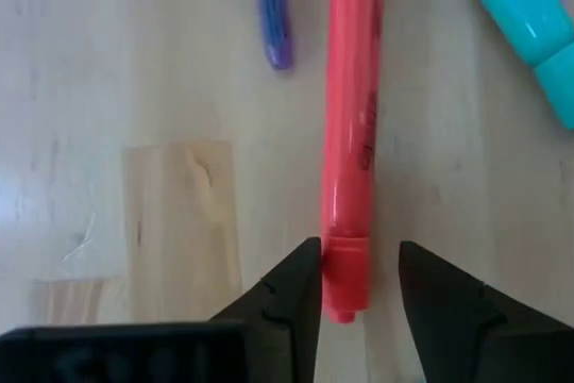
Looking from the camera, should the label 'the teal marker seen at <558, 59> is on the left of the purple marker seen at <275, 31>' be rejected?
Yes

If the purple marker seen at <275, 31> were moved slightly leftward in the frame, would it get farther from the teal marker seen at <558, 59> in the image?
Yes

